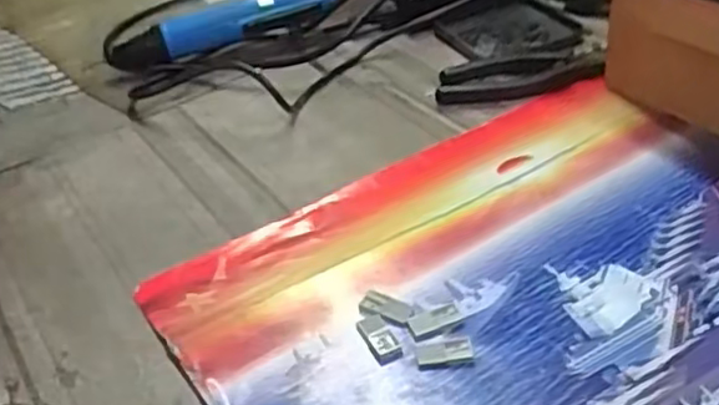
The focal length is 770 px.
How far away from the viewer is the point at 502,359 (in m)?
0.39

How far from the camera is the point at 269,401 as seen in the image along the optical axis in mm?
381

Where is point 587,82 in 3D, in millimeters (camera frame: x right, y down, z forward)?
(179, -94, 603)

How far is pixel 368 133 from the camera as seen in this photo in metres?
0.57

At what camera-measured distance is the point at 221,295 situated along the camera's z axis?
0.45 meters

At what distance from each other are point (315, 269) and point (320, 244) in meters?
0.03

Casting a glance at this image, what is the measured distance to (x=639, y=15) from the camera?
0.52 m

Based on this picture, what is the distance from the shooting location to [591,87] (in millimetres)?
598

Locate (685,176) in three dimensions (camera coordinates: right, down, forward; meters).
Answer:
(0.212, -0.017, 0.499)

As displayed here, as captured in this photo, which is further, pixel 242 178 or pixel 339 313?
pixel 242 178

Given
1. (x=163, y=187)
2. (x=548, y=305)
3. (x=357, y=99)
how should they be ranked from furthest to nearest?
1. (x=357, y=99)
2. (x=163, y=187)
3. (x=548, y=305)

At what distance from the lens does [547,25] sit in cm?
68.8

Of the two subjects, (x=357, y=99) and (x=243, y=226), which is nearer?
(x=243, y=226)

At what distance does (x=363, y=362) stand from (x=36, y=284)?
8.47 inches

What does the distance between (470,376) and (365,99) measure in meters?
0.29

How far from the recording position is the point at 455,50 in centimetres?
69.5

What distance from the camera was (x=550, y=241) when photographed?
45.8 cm

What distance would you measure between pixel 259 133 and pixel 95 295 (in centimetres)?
19.4

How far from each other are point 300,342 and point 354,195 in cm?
13.5

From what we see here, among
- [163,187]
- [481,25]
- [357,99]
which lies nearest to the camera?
[163,187]

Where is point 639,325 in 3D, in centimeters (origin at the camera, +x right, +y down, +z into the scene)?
(14.6, 6.4, 40.1)

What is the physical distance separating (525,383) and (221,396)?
5.89 inches

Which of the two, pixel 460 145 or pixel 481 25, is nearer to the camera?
pixel 460 145
